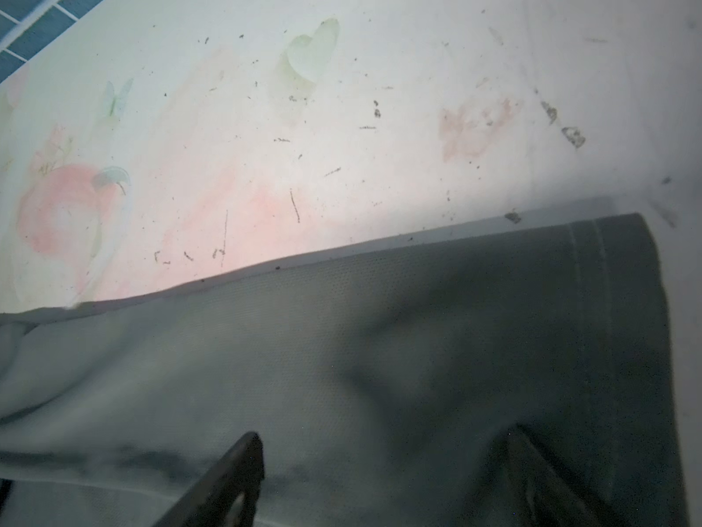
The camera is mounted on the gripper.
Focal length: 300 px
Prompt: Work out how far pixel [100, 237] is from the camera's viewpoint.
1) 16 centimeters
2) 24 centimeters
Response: 2

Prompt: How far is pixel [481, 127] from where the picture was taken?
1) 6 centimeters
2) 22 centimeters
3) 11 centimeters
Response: 3

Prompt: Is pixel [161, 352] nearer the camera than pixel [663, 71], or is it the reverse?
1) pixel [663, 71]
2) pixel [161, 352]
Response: 1

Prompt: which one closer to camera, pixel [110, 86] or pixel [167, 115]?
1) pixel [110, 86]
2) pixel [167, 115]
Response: 2

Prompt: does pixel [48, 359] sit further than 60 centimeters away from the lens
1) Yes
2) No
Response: 2

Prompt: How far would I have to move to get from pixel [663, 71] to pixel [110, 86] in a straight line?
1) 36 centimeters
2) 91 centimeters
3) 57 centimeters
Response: 1

